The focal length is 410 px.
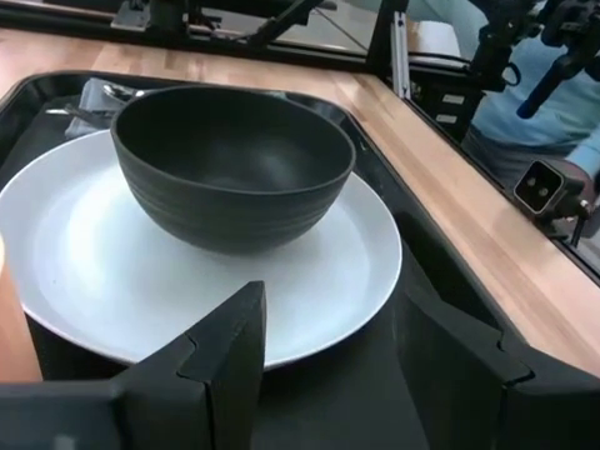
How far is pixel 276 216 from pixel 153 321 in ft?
0.309

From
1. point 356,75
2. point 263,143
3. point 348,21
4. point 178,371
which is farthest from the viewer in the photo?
point 348,21

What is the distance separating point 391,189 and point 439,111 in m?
0.565

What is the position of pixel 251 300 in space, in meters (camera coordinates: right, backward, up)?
(-0.011, -0.093, -0.017)

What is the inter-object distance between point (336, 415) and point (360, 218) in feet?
0.562

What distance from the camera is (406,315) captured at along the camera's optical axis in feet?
0.314

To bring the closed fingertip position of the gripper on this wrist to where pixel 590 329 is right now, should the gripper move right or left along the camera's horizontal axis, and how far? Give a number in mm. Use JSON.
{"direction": "right", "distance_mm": 209}

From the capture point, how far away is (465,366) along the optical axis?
0.070 m

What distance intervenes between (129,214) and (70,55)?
0.420 metres

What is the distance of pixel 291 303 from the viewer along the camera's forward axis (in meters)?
0.267

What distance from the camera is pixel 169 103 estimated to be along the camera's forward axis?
32.3 centimetres

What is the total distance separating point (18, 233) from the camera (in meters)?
0.251

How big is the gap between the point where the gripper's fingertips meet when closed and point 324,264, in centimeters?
19.4

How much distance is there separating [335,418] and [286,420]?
0.086 ft

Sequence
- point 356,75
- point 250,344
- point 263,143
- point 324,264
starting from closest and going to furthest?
point 250,344
point 324,264
point 263,143
point 356,75

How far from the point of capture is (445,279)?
1.047 feet

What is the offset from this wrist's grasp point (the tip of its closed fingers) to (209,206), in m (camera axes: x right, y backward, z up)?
(-0.060, -0.119, 0.030)

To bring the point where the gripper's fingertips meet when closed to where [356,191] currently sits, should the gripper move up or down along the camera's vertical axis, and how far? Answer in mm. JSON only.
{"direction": "up", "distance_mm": 49}

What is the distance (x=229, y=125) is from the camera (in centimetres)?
35.1

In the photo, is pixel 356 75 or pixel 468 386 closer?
pixel 468 386

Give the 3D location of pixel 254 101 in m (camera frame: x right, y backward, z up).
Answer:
(-0.041, -0.361, 0.110)

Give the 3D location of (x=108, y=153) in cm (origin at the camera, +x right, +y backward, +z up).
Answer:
(-16.4, -34.1, 6.1)

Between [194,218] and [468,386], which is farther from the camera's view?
[194,218]

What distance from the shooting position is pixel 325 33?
87.1 cm

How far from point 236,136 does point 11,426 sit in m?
0.332

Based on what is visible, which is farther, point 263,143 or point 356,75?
point 356,75

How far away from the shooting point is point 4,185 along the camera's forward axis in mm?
330
